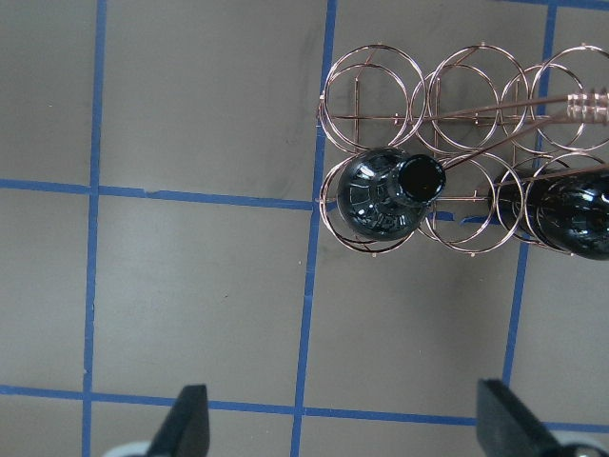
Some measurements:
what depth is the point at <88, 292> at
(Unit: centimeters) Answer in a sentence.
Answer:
Looking through the camera, the point at <88, 292> is about 49.6 cm away.
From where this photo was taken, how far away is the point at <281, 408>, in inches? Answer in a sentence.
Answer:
From the viewpoint of this photo, the point at <281, 408> is 20.2 in away.
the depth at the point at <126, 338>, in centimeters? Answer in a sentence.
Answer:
The distance between the lens and the point at <126, 338> is 50.2 cm.
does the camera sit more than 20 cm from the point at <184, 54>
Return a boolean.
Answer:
True
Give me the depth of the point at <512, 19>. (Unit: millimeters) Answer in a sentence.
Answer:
The distance from the camera to the point at <512, 19> is 472 mm.
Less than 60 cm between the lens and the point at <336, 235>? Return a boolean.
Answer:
True
